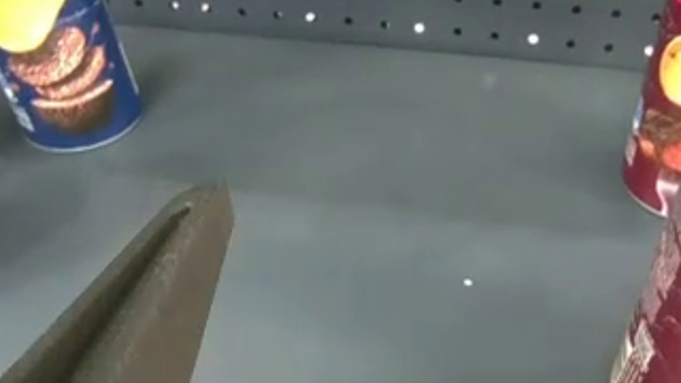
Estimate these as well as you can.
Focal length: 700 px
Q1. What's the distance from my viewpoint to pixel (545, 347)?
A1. Its depth is about 0.283 m.

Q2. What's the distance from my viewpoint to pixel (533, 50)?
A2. Its depth is about 0.445 m.

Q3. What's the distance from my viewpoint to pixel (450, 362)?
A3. Its depth is about 0.282 m.

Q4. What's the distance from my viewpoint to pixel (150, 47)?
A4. Its depth is about 0.487 m.

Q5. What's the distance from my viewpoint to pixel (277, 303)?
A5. Its depth is about 0.313 m.

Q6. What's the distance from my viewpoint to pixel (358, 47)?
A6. Its depth is about 0.474 m.

